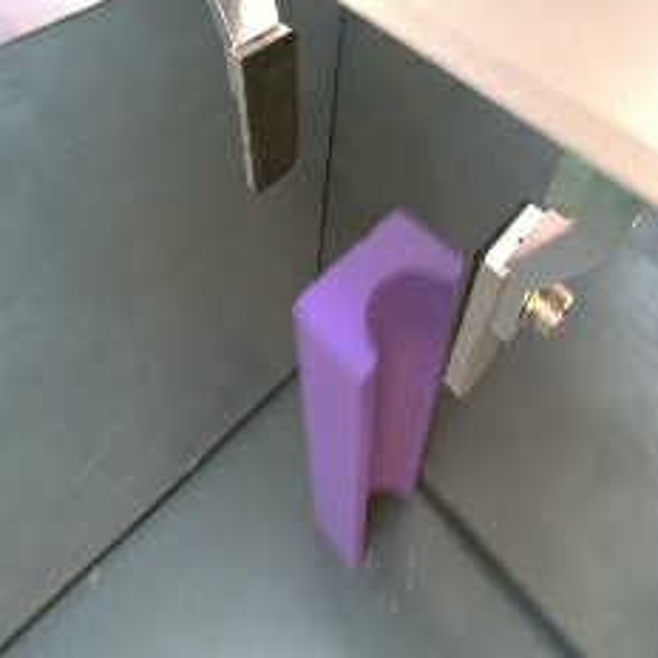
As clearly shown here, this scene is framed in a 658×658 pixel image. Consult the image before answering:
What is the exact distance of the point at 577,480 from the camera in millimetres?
232

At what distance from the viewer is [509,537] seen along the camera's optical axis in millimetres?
249

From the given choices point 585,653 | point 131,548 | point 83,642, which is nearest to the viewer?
point 585,653

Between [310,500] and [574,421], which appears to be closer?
[574,421]

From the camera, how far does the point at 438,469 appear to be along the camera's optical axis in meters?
0.27

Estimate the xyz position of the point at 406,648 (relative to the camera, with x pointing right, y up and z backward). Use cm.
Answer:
(4.3, -13.2, -24.0)

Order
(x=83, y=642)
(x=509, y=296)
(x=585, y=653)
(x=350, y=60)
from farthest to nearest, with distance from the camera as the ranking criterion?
1. (x=350, y=60)
2. (x=83, y=642)
3. (x=585, y=653)
4. (x=509, y=296)

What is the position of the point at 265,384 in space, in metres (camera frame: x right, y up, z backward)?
(-0.045, -0.029, -0.311)

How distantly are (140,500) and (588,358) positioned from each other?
26.7cm

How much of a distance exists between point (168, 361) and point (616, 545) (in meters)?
0.26

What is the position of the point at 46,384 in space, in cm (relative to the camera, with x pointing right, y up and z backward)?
(-15.9, -2.3, -24.8)

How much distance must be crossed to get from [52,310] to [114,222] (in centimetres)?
5.1

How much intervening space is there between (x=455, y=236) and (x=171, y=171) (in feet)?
0.59

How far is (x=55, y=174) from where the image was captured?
250 mm

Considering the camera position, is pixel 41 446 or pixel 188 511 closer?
pixel 41 446

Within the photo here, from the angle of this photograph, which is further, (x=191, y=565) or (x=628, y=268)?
(x=191, y=565)

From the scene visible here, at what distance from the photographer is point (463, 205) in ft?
0.91

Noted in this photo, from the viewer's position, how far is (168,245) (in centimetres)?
27.9

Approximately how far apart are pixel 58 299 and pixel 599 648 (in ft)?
1.06

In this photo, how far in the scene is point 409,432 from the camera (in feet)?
0.79

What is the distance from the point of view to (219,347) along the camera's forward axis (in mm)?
296

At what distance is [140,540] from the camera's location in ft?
0.90

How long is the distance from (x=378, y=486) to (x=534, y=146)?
179 millimetres
